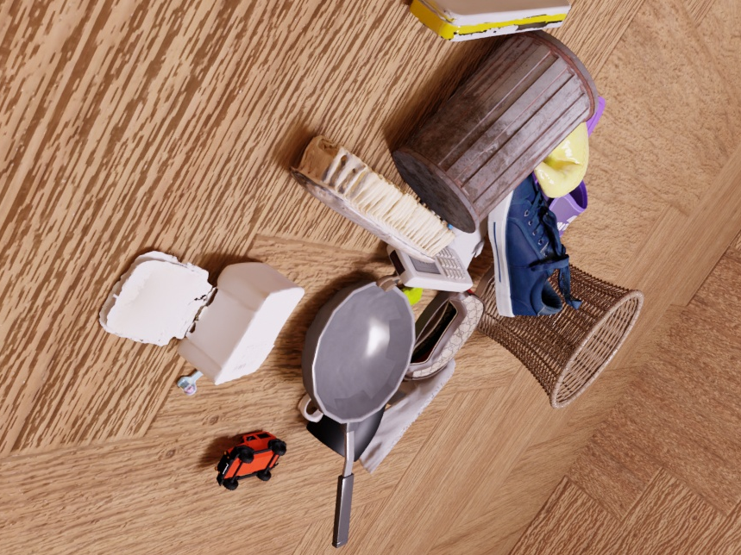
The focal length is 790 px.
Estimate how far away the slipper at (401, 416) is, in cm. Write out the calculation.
Edge pixels: (452, 359), (363, 467)
Physical span across the line of sight ≈ 21.0 cm
Span in the image = √((452 - 363)² + (467 - 359)²) = 140 px
Depth = focal length × physical span / span in the image = 790 × 21.0 / 140 = 118.5 cm
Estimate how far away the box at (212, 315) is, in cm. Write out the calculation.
Edge pixels: (128, 268), (276, 341)
Physical span across the line of sight ≈ 15.1 cm
Span in the image = √((276 - 128)² + (341 - 268)²) = 165 px
Depth = focal length × physical span / span in the image = 790 × 15.1 / 165 = 72.3 cm
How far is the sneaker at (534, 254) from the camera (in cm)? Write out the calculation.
Edge pixels: (520, 183), (555, 314)
Physical span across the line of sight ≈ 18.4 cm
Span in the image = √((555 - 520)² + (314 - 183)²) = 136 px
Depth = focal length × physical span / span in the image = 790 × 18.4 / 136 = 106.9 cm
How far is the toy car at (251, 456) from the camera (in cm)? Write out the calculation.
Edge pixels: (266, 431), (231, 490)
Physical span across the line of sight ≈ 8.4 cm
Span in the image = √((266 - 231)² + (490 - 431)²) = 69 px
Depth = focal length × physical span / span in the image = 790 × 8.4 / 69 = 96.2 cm
